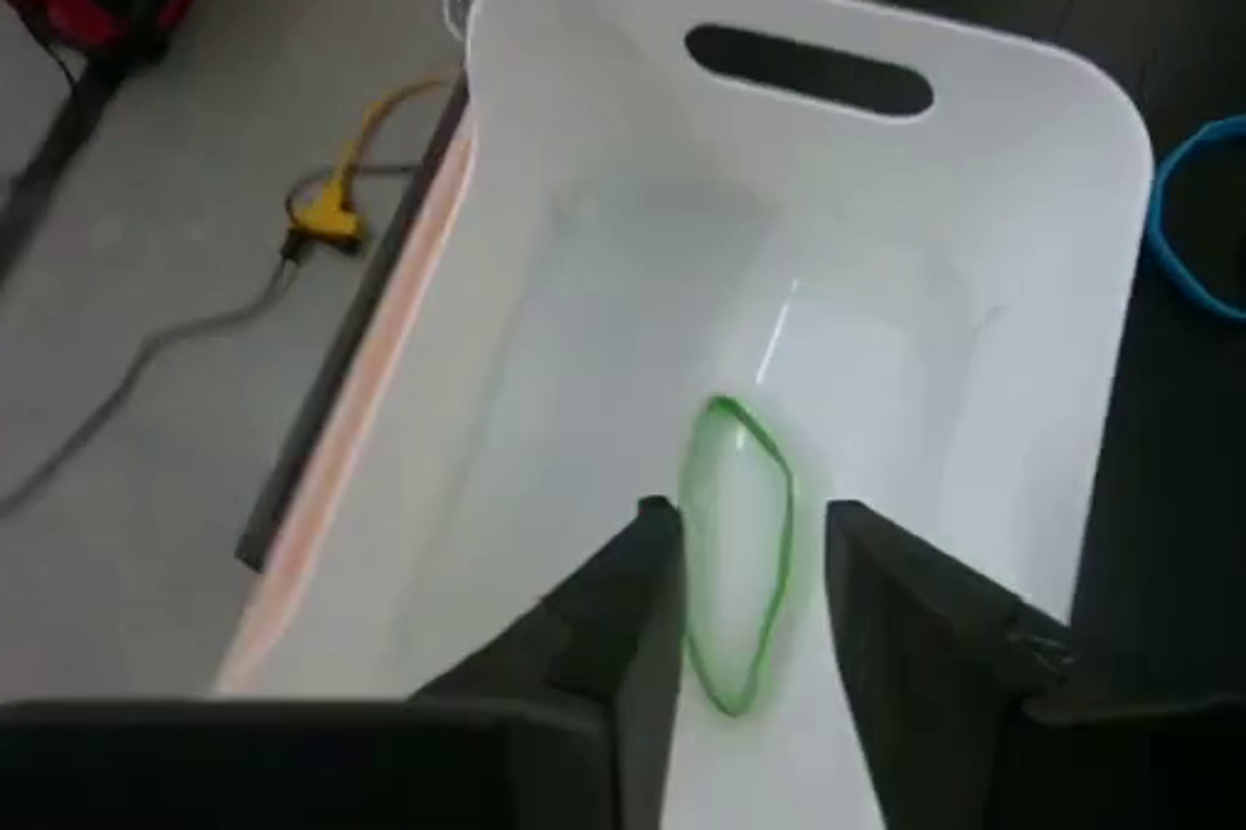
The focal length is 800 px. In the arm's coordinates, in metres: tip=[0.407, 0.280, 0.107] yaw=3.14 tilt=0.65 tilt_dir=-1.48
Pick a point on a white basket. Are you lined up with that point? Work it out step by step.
White basket: at (730, 237)
Spot straight below the gripper: (755, 582)
Gap right in the image ≈ -0.004 m
Gap up in the image ≈ 0.092 m
Image right, in the arm's axes = (cos(yaw), sin(yaw)) = (cos(3.14), sin(3.14)) = (-1.000, 0.002)
Image up, in the arm's axes = (-sin(yaw), cos(yaw)) = (-0.002, -1.000)
Move = gap right × image right + gap up × image up = -0.004 × (-1.000, 0.002) + 0.092 × (-0.002, -1.000) = (0.004, -0.092) m
Goal = tip + move = (0.407, 0.280) + (0.004, -0.092) = (0.411, 0.188) m
Distance to move = √(0.004² + (-0.092)²) = 0.092 m
Lined up (within 0.02 m)? 0.092 ≥ 0.02, so no
